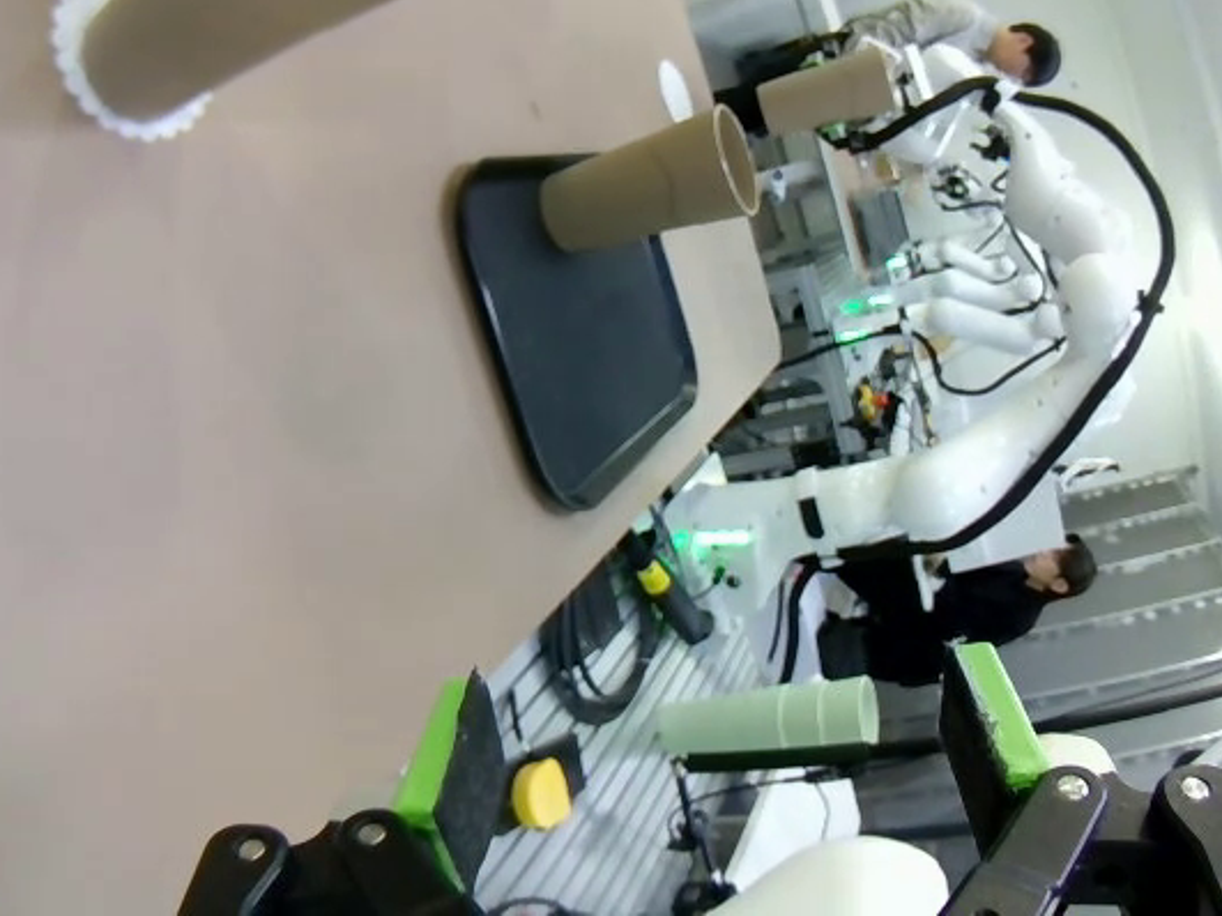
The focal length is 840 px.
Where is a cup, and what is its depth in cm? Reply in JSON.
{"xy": [686, 173], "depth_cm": 59.4}
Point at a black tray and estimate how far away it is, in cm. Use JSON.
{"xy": [585, 327], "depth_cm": 68.5}
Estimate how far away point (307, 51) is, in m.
0.432
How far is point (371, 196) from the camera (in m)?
0.470
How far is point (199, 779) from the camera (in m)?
0.282
